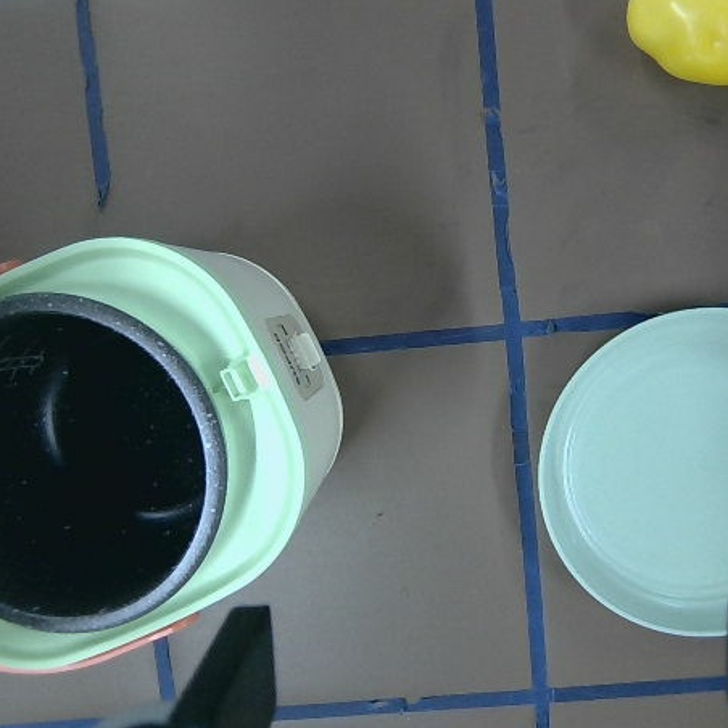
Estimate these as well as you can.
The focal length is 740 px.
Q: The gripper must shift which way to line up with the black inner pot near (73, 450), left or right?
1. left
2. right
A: 1
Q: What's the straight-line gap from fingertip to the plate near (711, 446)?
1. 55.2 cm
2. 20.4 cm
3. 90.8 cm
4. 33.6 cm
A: 4
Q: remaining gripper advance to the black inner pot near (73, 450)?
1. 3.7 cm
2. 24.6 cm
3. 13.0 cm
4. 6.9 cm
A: 2
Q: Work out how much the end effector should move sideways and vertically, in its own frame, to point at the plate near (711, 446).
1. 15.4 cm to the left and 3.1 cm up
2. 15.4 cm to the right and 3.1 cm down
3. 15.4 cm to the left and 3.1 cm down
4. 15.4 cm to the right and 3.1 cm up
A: 2
